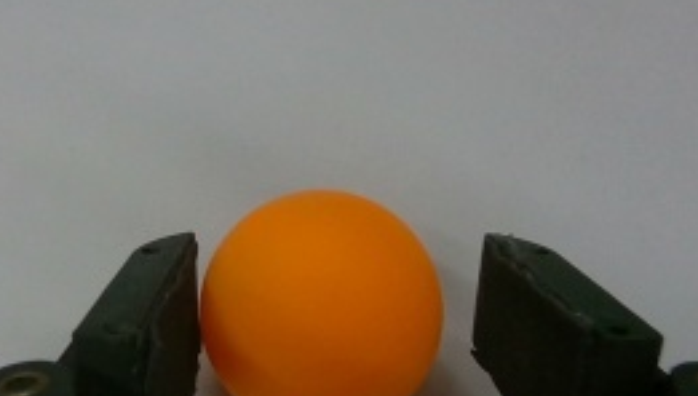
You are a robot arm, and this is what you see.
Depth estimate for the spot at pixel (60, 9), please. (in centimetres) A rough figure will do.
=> I'd say 16 centimetres.
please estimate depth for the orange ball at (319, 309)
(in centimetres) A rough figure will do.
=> About 8 centimetres.
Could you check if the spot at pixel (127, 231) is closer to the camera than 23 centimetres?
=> yes
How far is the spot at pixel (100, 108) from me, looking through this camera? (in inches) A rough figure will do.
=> Depth: 5 inches.
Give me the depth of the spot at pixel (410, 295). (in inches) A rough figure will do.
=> It's 3 inches away.
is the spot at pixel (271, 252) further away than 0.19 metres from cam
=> no
